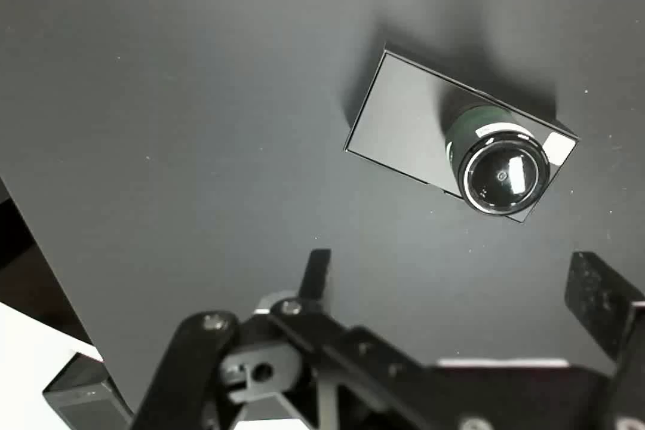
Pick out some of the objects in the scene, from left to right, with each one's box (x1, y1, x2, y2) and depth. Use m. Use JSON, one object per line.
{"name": "black electronic device", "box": [43, 354, 132, 430], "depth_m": 0.960}
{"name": "black rectangular box", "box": [344, 47, 578, 199], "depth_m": 0.414}
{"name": "dark green jar", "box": [445, 105, 549, 216], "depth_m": 0.304}

